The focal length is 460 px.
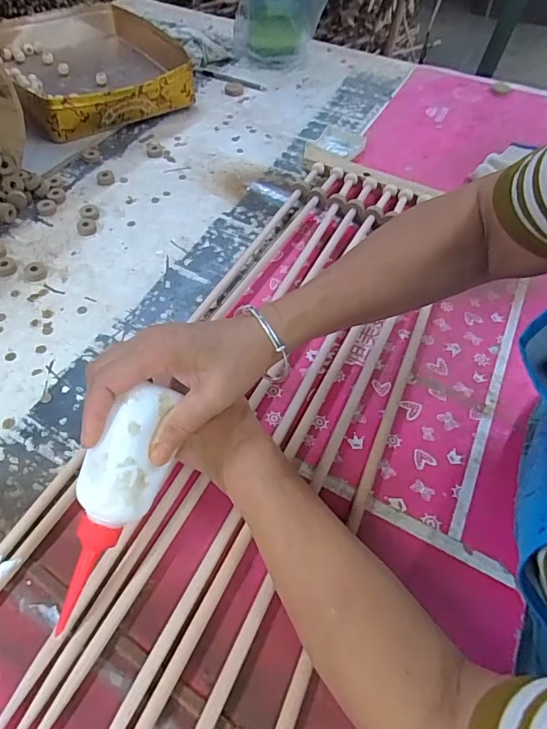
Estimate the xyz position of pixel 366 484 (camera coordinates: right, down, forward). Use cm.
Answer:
(7.8, 10.4, 41.9)

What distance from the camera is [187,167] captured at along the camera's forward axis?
68.7 centimetres

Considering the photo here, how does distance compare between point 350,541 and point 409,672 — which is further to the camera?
point 350,541

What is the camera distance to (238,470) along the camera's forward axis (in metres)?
0.356

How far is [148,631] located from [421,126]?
83.0 centimetres

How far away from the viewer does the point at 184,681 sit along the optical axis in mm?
317

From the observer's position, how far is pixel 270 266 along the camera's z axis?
22.59 inches

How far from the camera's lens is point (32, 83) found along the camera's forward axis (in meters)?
0.733

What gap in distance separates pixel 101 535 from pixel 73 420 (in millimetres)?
148

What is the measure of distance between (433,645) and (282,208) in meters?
0.511

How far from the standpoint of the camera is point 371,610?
0.297 m

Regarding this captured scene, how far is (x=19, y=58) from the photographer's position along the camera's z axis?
82.2cm

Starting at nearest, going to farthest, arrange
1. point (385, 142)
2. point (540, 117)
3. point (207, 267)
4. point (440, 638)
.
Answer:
point (440, 638) → point (207, 267) → point (385, 142) → point (540, 117)

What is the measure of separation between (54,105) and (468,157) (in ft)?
2.089

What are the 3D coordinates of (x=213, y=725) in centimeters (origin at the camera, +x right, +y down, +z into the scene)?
(-4.1, 23.5, 30.5)

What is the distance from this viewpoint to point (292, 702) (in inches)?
12.44

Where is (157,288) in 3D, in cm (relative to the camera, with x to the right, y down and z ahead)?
(-14.2, -9.3, 53.8)

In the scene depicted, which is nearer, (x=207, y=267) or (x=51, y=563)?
(x=51, y=563)

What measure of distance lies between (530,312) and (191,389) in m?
0.434

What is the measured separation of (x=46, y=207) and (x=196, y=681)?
22.61 inches

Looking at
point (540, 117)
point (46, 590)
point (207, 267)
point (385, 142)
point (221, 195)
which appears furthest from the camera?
point (540, 117)

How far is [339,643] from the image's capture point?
28.5cm

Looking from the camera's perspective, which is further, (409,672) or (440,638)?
(440,638)
